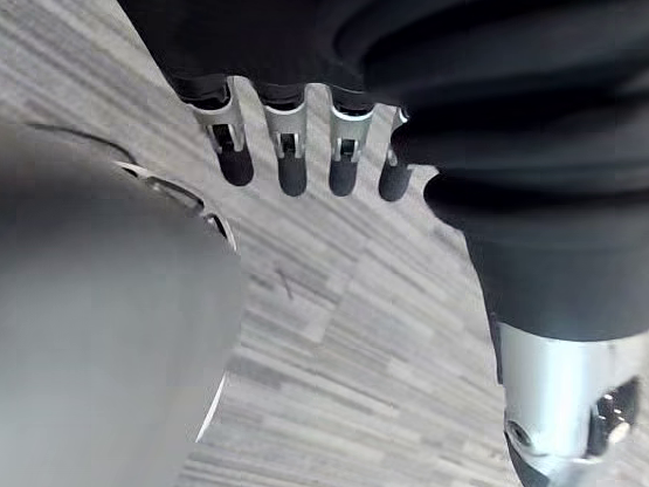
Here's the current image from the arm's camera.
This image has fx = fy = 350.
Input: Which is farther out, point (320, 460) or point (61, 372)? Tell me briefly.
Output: Of point (320, 460) and point (61, 372), the one with the larger depth is point (320, 460).
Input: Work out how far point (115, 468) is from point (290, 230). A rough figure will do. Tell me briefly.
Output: In the real scene, point (115, 468) and point (290, 230) are separated by 0.58 m, point to point.
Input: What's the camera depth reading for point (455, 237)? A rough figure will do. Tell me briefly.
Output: Measured from the camera, point (455, 237) is 0.93 m away.
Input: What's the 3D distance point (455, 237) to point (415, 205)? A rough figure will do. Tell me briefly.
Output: distance from point (455, 237) to point (415, 205) is roughly 0.16 m
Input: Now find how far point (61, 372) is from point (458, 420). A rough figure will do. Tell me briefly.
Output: In the real scene, point (458, 420) and point (61, 372) are separated by 1.06 m, point to point.
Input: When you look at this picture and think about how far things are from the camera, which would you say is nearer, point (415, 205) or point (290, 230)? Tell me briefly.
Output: From the camera's viewpoint, the closer of point (415, 205) and point (290, 230) is point (290, 230).
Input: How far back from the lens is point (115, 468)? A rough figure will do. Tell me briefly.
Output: From the viewpoint of this photo, point (115, 468) is 0.12 m away.
